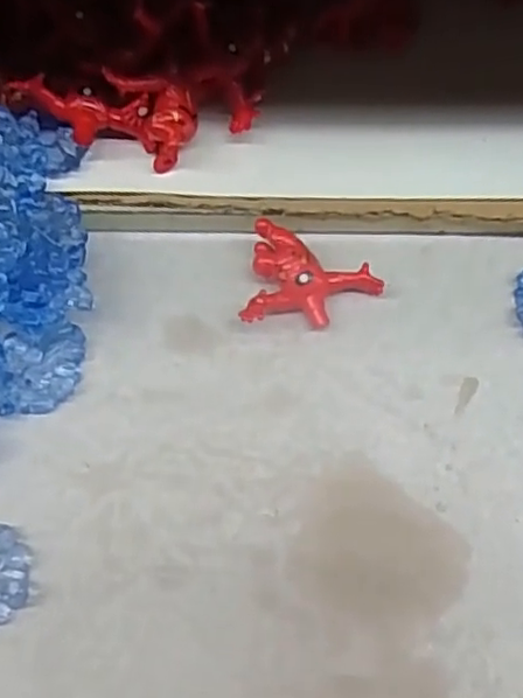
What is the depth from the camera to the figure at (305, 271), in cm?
25.3
